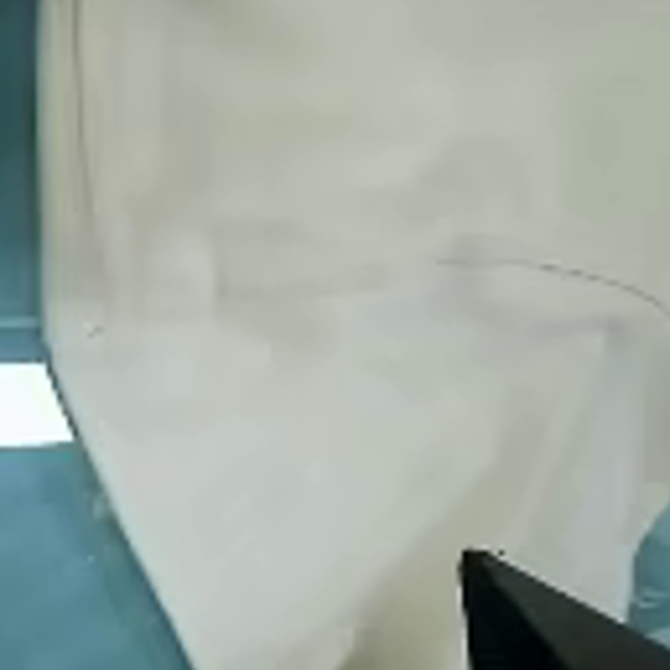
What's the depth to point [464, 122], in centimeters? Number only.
24.9
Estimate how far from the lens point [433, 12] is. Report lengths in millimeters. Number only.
229
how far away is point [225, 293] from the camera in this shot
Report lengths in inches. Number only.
9.1
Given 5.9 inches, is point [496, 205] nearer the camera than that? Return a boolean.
false
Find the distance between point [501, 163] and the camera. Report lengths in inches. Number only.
10.3
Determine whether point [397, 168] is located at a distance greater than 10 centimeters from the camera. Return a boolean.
true
